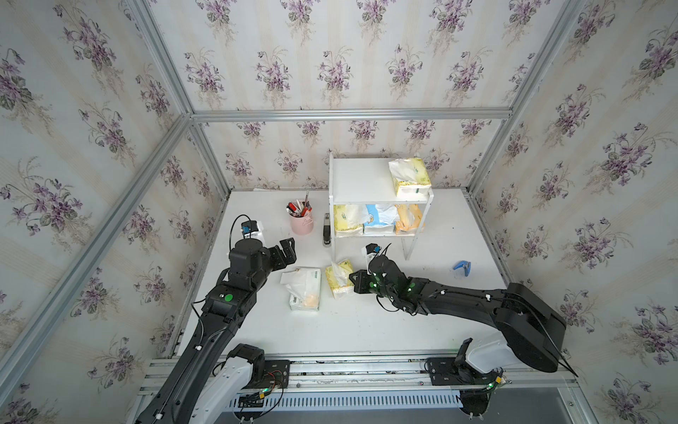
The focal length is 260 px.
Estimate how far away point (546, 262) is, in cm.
85.1
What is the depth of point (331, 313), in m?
0.859
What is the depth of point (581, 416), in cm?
69.2
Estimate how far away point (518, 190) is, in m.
0.983
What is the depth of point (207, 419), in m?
0.481
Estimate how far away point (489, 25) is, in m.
0.786
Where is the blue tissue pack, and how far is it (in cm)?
(374, 225), 83.5 cm
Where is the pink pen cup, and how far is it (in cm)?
(301, 225), 100.9 cm
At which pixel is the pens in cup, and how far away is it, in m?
(298, 209), 1.023 m
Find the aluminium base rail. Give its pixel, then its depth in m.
(327, 382), 0.734 m
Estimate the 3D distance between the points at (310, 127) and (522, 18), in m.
0.748
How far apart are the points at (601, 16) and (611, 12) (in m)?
0.027
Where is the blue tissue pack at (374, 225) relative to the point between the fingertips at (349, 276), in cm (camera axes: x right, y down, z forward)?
8.3, -16.5, -1.2
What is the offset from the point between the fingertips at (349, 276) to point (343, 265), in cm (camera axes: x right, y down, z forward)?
-1.8, -2.9, 3.7
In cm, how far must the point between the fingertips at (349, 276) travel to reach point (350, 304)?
10.7
